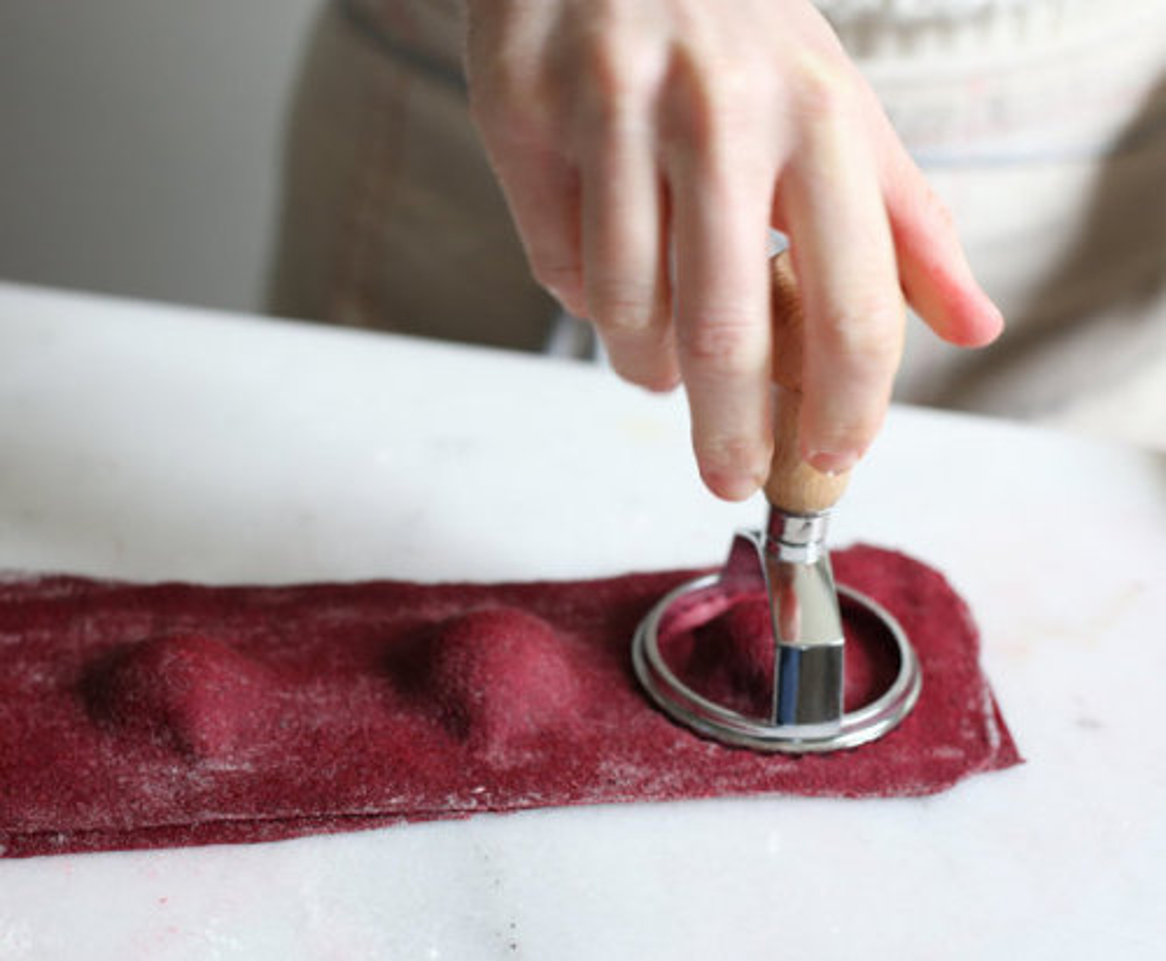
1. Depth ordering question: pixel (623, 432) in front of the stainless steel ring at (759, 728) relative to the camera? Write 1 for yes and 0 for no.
0
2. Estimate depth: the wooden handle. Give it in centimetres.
About 46.9 cm from the camera.
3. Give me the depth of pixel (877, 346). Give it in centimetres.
43.6 cm.
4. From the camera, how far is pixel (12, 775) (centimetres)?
Around 45.3 cm.
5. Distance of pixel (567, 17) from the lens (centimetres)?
The depth is 45.0 cm.
